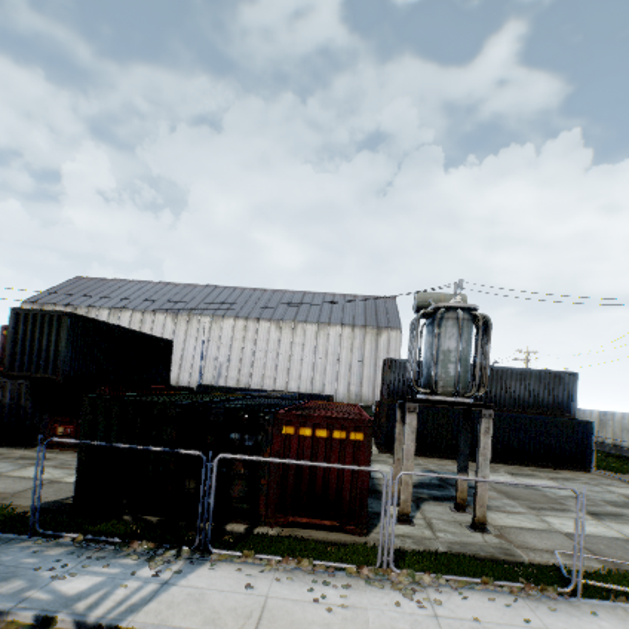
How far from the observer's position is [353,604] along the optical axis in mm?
7811

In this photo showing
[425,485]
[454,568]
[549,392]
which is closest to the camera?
[454,568]

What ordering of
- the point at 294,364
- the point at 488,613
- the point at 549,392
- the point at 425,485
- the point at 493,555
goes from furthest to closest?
1. the point at 294,364
2. the point at 549,392
3. the point at 425,485
4. the point at 493,555
5. the point at 488,613

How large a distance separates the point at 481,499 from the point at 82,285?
67.3 m

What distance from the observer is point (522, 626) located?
7.52 metres

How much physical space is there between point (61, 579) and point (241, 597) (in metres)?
3.12

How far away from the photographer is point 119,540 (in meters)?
9.46

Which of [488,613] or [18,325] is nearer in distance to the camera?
[488,613]

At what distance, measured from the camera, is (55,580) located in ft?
25.4

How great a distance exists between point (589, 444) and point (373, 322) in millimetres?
32828

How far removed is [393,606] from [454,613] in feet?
3.45

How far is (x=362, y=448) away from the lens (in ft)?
39.2

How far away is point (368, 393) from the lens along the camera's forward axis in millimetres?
53958

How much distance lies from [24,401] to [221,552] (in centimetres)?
1599

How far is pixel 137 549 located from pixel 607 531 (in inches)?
542

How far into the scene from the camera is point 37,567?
8219 millimetres

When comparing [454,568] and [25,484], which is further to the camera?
[25,484]

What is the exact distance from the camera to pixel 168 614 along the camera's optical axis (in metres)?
6.92

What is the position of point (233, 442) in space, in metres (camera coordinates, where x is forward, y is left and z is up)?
(12.17, 2.13, -3.46)

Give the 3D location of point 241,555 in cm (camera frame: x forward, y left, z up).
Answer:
(927, 151, -503)

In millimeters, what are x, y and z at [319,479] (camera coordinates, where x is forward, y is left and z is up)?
(11899, -137, -4362)

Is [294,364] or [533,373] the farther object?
[294,364]

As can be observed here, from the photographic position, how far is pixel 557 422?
27695 mm
